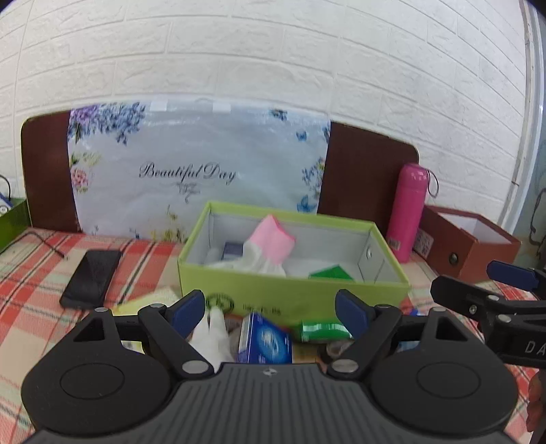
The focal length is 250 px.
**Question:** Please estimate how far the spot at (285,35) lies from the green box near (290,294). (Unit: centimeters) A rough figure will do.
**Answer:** 41 centimeters

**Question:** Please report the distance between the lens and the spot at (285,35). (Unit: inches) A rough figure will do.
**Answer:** 13 inches

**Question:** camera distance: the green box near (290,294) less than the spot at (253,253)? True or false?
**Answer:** True

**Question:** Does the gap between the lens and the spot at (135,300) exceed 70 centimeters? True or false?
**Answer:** False

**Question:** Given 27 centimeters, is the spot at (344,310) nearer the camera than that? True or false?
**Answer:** True

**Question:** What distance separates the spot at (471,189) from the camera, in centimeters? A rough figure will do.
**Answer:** 52 centimeters

